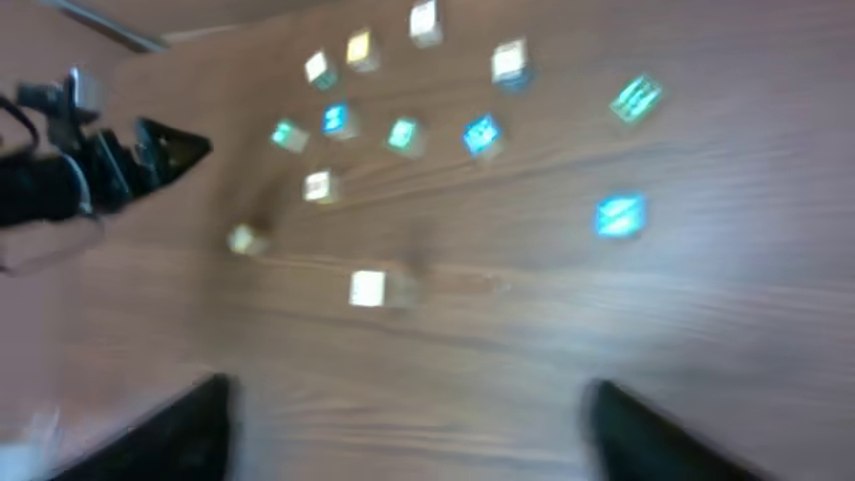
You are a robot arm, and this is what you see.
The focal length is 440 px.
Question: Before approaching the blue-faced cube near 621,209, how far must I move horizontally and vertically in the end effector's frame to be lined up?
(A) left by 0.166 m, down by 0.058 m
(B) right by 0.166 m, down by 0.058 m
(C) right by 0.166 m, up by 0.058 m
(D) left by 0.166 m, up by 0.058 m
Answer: B

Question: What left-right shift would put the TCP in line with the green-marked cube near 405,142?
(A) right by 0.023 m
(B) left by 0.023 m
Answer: B

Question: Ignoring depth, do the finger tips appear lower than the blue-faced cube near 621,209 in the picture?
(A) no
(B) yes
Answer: B

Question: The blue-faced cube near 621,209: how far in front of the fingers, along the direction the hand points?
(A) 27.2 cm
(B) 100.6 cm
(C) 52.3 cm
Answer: A

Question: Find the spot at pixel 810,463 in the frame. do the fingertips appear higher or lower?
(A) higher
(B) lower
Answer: A

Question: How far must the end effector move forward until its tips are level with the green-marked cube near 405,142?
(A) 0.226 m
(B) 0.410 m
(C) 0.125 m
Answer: B

